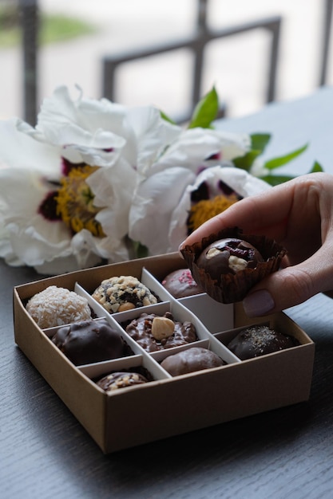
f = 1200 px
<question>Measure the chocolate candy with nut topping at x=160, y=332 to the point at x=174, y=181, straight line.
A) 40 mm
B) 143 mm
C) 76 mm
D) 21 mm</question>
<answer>B</answer>
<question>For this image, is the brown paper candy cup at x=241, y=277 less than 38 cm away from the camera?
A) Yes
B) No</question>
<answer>B</answer>
